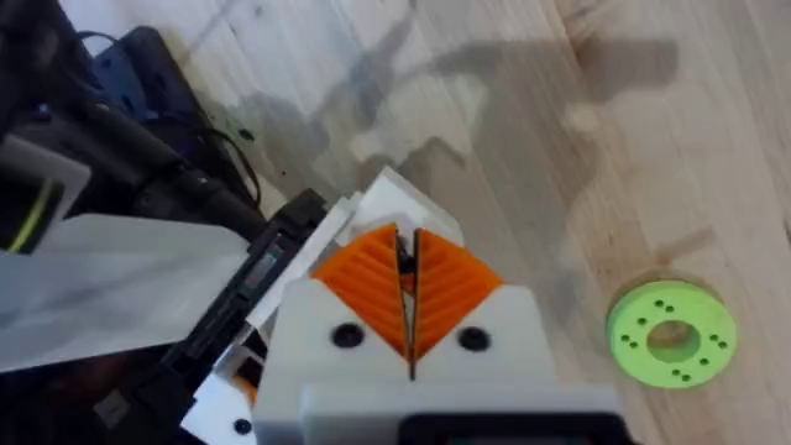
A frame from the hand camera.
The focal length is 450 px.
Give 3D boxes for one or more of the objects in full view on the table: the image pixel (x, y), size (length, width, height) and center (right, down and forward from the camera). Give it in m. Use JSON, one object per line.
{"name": "green disc with holes", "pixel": [674, 334], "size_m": [0.092, 0.084, 0.021], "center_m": [0.213, 0.086, 0.356]}

